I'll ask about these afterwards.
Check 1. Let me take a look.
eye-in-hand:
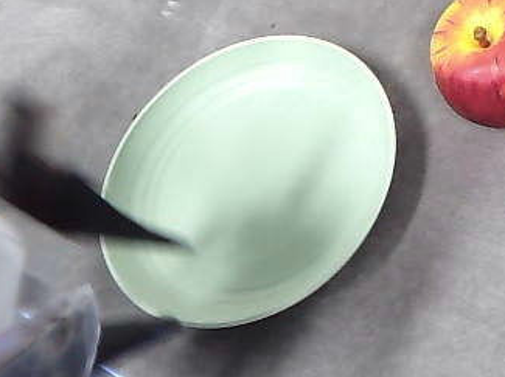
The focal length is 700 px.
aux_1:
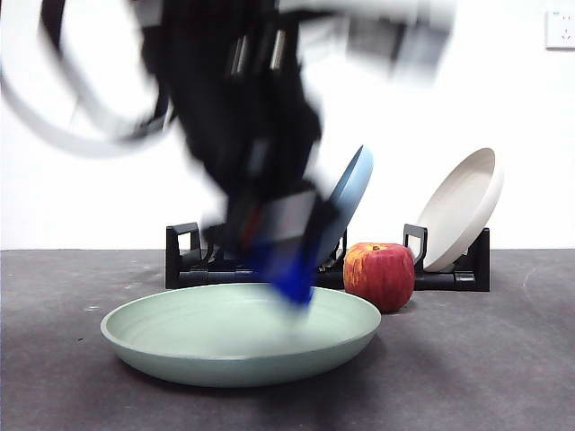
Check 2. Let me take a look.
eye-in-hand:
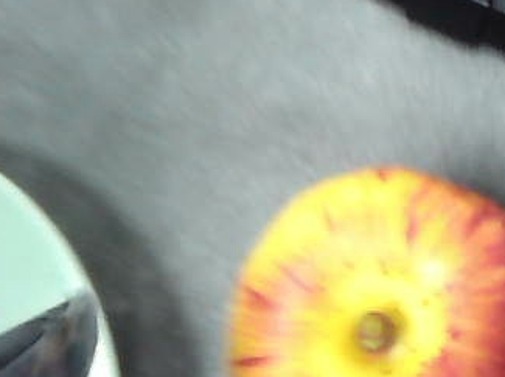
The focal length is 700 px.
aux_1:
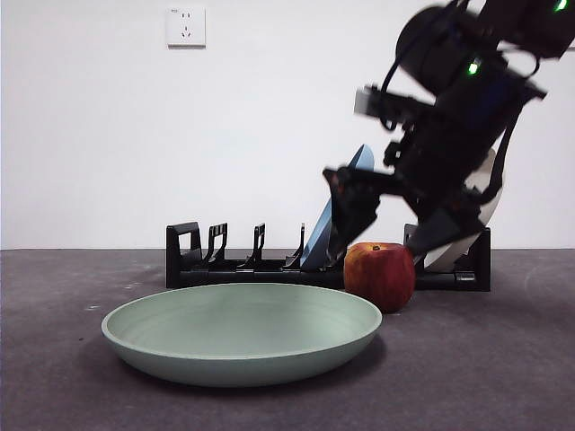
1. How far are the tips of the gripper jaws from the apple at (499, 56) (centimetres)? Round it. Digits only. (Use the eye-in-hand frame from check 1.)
25
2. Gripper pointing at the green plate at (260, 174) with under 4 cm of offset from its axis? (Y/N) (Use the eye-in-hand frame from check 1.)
N.
